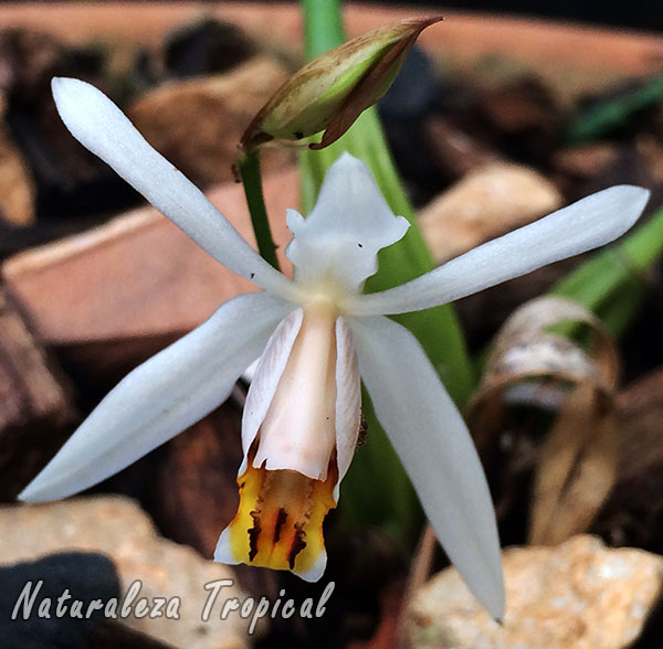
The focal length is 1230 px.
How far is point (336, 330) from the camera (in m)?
0.107
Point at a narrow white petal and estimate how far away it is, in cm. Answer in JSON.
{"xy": [432, 453], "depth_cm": 11.3}
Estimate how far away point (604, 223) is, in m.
0.102
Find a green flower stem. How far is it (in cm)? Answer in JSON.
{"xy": [258, 204], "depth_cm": 10.9}
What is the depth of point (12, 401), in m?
0.139
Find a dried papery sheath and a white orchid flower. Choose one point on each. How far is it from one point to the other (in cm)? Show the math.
Dried papery sheath: pixel (335, 87), depth ≈ 9.8 cm
White orchid flower: pixel (312, 357), depth ≈ 10.5 cm
Gap across the image ≈ 2.2 cm
Depth gap = 10.5 - 9.8 = 0.7 cm
Total distance = √(gap across the image² + depth gap²) = √(2.2² + 0.7²) = 2.3 cm
